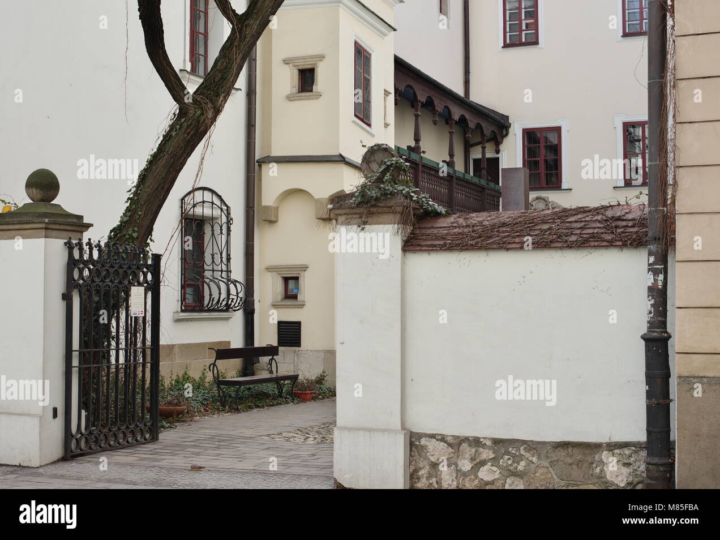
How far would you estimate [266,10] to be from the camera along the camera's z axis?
1006 cm

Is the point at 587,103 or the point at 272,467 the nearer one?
the point at 272,467

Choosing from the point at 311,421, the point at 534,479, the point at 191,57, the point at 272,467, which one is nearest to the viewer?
the point at 534,479

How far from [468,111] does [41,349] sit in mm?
16587

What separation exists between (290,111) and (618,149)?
11.6 meters

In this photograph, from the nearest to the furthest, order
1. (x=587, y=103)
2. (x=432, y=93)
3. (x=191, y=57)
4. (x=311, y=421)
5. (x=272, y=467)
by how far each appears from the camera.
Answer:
(x=272, y=467) → (x=311, y=421) → (x=191, y=57) → (x=432, y=93) → (x=587, y=103)

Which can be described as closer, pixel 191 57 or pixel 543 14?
pixel 191 57

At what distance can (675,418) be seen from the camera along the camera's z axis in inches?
257

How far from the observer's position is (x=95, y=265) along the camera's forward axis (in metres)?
9.58

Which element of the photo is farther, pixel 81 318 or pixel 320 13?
pixel 320 13

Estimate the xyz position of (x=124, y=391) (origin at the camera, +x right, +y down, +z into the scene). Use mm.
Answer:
(-2585, 1335, 9840)

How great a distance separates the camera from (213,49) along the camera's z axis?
15.7m

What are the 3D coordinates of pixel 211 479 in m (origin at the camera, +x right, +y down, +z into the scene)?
(-1.34, 1.90, 8.11)

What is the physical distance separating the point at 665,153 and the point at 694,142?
219 millimetres

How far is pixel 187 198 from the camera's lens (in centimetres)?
1482

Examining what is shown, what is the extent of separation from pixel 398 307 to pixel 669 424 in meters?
2.28

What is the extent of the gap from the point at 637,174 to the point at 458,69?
5883 millimetres

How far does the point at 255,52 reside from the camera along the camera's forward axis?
1694 centimetres

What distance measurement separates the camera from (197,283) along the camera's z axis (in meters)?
15.2

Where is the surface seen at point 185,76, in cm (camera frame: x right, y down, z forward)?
(-287, -320, 1479)

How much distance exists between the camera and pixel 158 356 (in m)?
10.3

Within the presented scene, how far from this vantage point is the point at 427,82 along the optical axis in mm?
20986

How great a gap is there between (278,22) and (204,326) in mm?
6060
